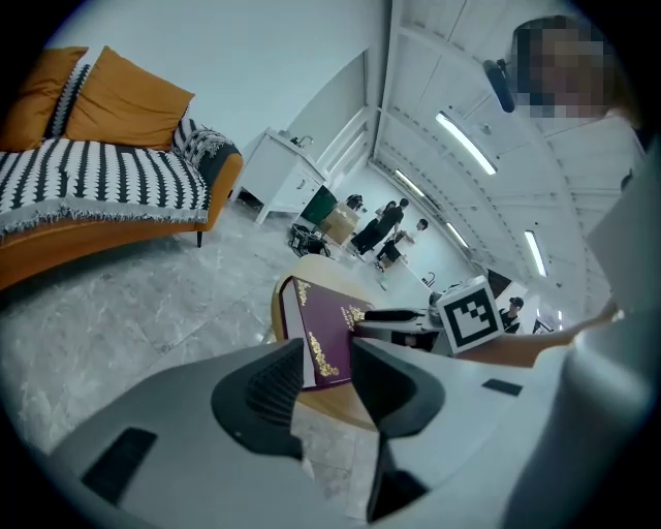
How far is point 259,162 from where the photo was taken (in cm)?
126.2

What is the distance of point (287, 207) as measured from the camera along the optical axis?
1.74 meters

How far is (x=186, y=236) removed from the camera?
2.340 feet

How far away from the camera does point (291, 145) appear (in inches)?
45.54

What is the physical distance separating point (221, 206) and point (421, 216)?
567.0cm

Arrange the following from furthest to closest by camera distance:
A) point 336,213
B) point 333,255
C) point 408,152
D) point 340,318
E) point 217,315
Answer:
point 408,152 → point 336,213 → point 333,255 → point 217,315 → point 340,318

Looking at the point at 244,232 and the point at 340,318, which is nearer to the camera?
the point at 340,318

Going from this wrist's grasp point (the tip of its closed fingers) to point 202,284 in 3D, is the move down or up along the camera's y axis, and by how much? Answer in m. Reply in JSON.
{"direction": "down", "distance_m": 0.042}

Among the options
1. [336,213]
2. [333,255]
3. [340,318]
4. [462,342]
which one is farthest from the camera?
[336,213]

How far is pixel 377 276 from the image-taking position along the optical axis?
10.412ft

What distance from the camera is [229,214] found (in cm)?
121.1

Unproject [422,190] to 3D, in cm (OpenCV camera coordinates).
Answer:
(304.7, -235.8, 427.9)

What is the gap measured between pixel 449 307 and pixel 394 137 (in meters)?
4.81

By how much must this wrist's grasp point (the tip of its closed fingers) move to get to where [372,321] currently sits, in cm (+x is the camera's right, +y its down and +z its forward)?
(5.9, 3.4, 11.2)

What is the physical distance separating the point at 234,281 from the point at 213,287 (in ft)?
0.43

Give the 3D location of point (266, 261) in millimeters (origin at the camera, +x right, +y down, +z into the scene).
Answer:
(-441, -16, 1091)

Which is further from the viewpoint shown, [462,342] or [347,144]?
[347,144]

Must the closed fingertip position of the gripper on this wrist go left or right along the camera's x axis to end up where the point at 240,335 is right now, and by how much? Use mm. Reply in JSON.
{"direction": "left", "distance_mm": 370}

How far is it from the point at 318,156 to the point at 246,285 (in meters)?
2.90

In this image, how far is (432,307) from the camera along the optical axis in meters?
0.20

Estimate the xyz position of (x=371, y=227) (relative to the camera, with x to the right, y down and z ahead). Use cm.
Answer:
(103.9, -86.8, 359.9)

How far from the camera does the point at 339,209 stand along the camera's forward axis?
2.94 meters

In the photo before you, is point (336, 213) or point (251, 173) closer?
point (251, 173)

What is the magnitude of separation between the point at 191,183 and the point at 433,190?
542.8 centimetres

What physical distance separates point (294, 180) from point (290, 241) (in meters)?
0.63

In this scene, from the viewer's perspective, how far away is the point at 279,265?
1.17 metres

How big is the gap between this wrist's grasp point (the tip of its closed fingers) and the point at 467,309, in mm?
146
